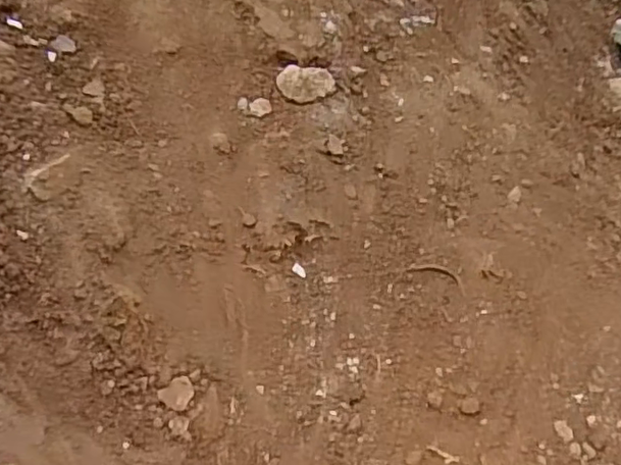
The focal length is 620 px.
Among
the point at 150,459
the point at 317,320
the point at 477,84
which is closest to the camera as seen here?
the point at 150,459

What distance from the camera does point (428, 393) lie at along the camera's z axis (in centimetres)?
72.8

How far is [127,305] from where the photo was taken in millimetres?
641

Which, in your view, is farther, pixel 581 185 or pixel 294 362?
pixel 581 185

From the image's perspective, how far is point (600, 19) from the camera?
1472 millimetres

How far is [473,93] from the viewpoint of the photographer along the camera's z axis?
92.3 centimetres

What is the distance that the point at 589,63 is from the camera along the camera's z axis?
132.4 centimetres

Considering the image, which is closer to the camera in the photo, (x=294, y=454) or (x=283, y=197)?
(x=294, y=454)

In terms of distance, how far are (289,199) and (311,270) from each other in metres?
0.091

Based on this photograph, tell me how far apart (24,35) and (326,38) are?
382 millimetres

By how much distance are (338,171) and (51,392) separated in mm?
410

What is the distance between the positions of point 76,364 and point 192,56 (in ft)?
1.339

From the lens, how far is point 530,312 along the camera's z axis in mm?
802

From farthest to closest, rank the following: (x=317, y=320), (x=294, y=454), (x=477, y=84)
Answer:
(x=477, y=84)
(x=317, y=320)
(x=294, y=454)

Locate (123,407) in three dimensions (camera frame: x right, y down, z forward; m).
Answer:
(-0.184, 0.173, 0.615)

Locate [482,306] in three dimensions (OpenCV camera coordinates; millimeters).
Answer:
(217, 93, 783)

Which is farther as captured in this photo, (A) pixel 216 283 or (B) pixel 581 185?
(B) pixel 581 185

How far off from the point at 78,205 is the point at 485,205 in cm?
51.5

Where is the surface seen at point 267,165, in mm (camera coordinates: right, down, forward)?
(-52, -82, 754)

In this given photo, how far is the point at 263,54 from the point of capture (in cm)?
81.2

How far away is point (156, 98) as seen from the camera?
0.764m

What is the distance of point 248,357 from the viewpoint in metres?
0.697

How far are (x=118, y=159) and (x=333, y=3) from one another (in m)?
0.398
